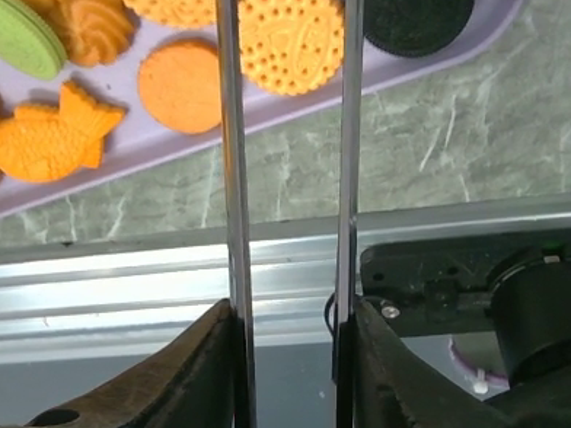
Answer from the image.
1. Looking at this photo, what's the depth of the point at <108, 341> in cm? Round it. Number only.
38
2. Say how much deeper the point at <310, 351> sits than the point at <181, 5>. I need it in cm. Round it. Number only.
15
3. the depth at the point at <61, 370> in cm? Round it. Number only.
40
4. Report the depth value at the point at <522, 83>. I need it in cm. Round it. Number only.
25
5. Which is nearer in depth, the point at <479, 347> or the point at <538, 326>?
point at <538, 326>
